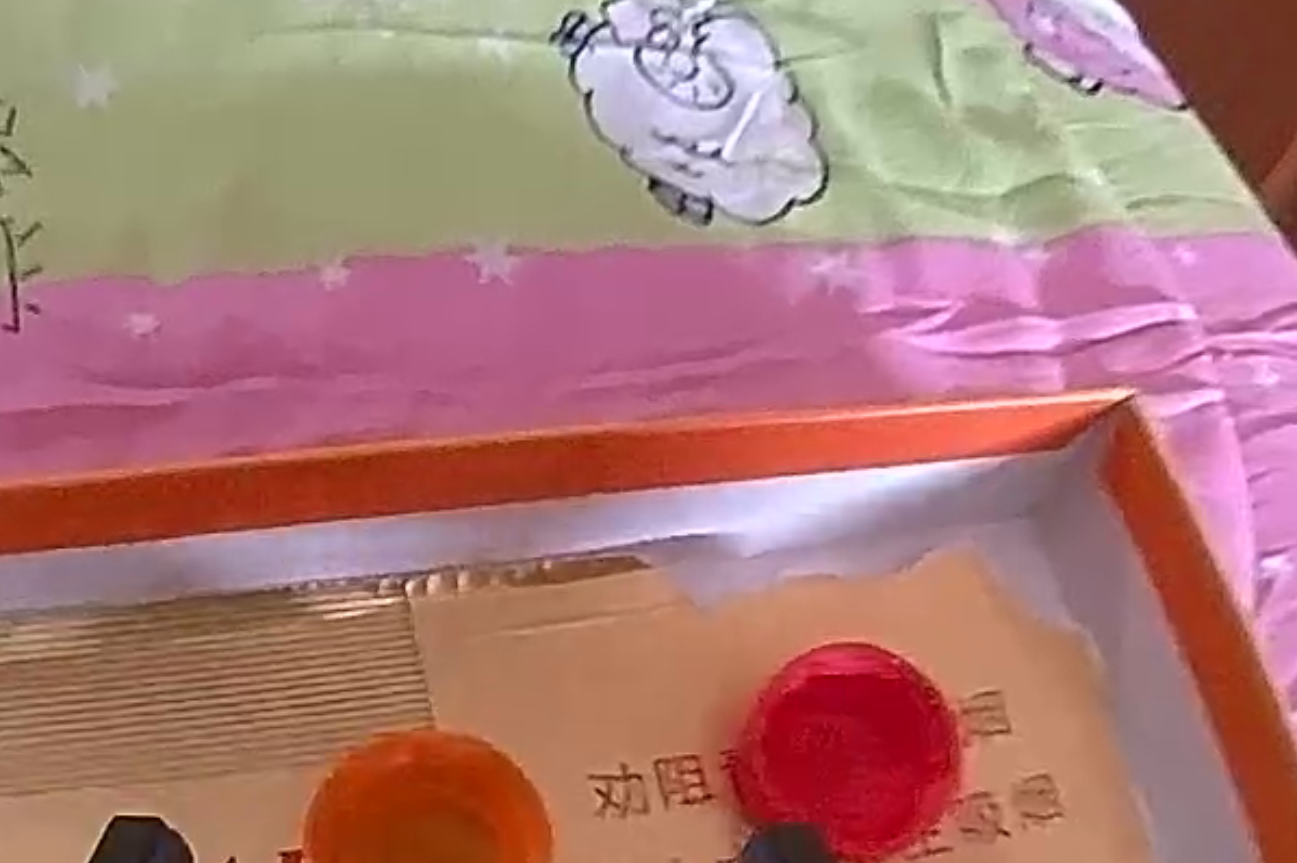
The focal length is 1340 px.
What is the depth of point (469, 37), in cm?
26.6
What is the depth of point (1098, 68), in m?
0.298
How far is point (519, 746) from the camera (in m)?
0.179
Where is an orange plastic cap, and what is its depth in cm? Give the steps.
Position in the image: (430, 846)
Edge pixels: (304, 853), (554, 853)
Size in pixels = 554 - 304 = 250 px
True size ~ 3.1 cm
Depth = focal length * true size / size in pixels = 1340 * 3.1 / 250 = 16.6 cm
